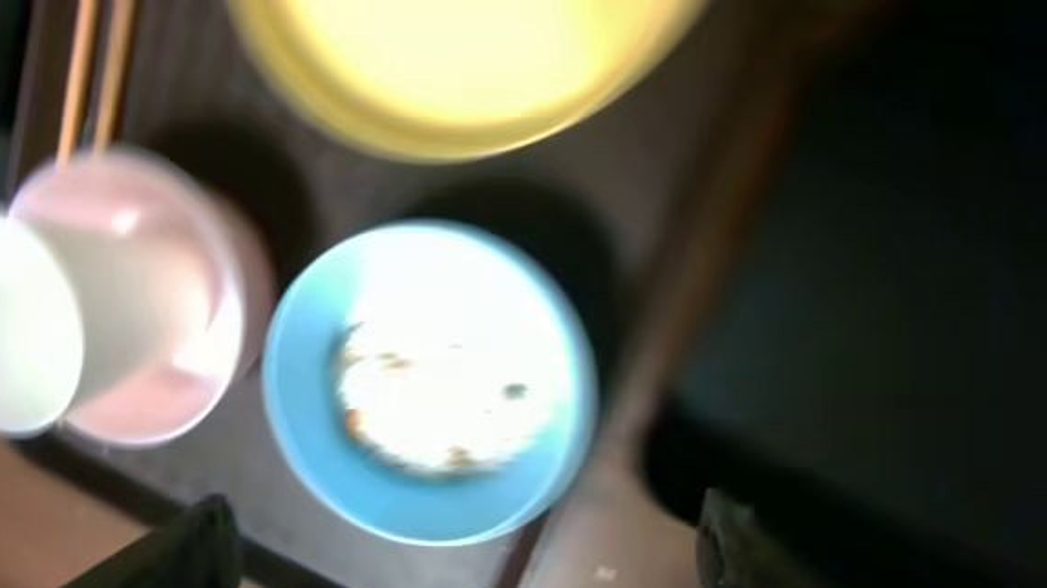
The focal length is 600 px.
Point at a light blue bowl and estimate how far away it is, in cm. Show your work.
Location: (439, 265)
Edges: (430, 221), (430, 545)
Size in the image = 545 − 221 = 324 px
Physical size ≈ 13.2 cm
Depth = focal length × physical size ÷ size in the image = 600 × 13.2 ÷ 324 = 24.4 cm
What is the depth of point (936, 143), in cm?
20.5
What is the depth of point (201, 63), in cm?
26.3
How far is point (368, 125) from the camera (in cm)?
23.7
